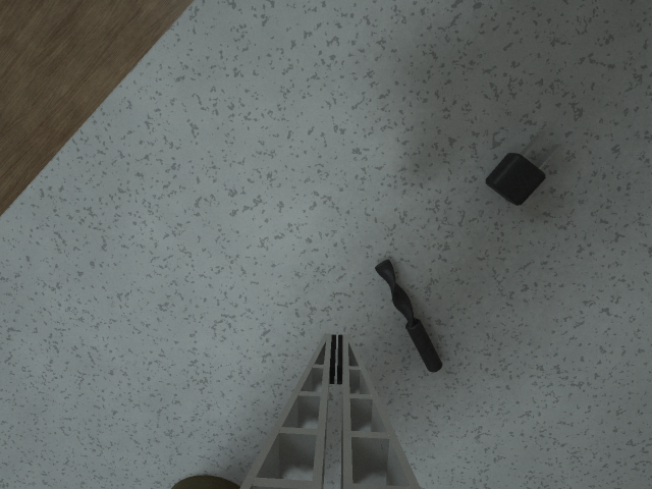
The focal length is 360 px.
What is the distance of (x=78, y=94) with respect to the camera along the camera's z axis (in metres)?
0.99

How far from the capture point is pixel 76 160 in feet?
0.82

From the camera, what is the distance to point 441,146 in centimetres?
23.2

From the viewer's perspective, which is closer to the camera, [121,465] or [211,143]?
[211,143]

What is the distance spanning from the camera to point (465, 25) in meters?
0.21

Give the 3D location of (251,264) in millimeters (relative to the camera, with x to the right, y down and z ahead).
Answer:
(-55, 15, 266)

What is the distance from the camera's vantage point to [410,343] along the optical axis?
10.87 inches

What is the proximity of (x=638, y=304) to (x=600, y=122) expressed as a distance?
0.431 feet

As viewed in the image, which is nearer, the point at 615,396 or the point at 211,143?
the point at 211,143

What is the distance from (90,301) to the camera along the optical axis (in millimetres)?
285

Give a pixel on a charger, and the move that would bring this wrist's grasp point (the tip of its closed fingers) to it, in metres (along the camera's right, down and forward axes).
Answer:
(520, 173), offset (0.112, -0.079, 0.079)

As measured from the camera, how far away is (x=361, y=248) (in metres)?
0.26

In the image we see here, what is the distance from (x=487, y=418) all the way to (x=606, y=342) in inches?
4.13

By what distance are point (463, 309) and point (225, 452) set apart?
0.793 feet

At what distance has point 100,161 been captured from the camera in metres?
0.25

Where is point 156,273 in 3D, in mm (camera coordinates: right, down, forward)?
(-128, 22, 273)

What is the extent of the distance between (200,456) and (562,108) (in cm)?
39.1

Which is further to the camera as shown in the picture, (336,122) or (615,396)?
(615,396)
